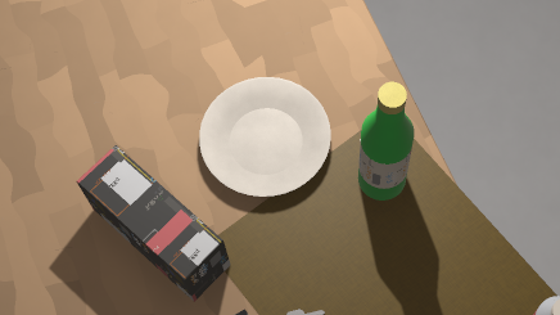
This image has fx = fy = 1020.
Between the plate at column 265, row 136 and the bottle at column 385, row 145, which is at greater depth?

plate

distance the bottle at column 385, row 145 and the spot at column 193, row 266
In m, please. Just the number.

0.25

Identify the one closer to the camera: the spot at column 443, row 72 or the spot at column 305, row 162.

spot at column 305, row 162

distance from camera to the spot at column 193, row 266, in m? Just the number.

1.13

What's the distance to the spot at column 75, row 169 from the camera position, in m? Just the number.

1.29

